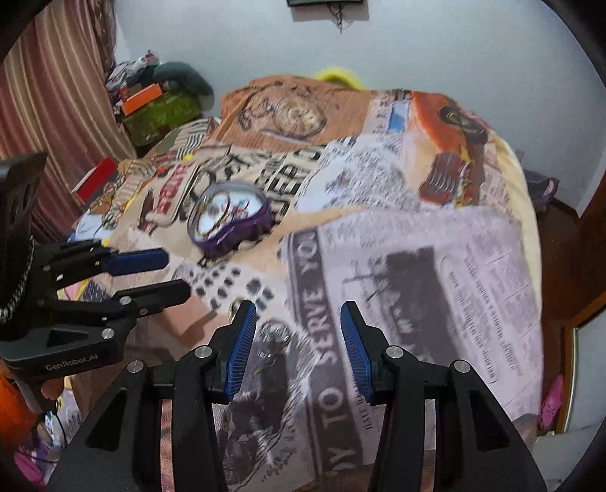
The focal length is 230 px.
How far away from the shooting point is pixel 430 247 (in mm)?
203

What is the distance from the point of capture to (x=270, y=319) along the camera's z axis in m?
0.173

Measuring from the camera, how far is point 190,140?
0.906 metres

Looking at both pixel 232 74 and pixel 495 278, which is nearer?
pixel 495 278

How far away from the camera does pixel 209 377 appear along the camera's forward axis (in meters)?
0.069

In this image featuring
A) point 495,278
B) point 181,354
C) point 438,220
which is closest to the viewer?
point 181,354

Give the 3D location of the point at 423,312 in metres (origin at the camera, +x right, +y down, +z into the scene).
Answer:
(0.109, 0.053, 0.173)

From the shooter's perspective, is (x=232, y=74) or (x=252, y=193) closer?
(x=252, y=193)

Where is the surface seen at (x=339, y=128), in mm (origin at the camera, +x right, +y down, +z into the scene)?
(109, -301, 514)

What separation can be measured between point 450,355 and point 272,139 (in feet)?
1.695

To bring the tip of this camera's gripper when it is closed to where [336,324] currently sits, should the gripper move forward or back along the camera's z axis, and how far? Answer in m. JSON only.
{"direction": "forward", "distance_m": 0.036}

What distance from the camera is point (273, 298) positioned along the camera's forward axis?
0.610 ft

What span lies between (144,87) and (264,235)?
156.2 cm

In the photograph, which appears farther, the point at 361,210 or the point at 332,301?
the point at 361,210

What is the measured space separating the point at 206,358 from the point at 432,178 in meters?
0.388

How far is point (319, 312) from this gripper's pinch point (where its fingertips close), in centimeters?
5.0

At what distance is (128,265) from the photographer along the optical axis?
148 mm

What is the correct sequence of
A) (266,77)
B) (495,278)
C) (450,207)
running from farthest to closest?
(266,77)
(450,207)
(495,278)

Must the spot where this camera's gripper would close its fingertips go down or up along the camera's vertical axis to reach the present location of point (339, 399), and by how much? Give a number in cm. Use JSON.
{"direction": "down", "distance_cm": 5.9}

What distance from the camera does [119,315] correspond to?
3.87 inches

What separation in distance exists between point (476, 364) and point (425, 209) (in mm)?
183

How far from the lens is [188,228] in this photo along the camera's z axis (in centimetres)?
25.9

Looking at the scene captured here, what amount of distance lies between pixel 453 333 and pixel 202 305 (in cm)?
21.6

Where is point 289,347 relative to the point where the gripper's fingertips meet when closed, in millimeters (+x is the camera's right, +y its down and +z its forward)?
(-5, 32, 25)

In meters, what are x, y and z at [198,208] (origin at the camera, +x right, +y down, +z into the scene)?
(-0.123, -0.053, 0.276)

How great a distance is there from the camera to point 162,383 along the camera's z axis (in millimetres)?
62

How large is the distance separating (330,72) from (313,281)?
4.483ft
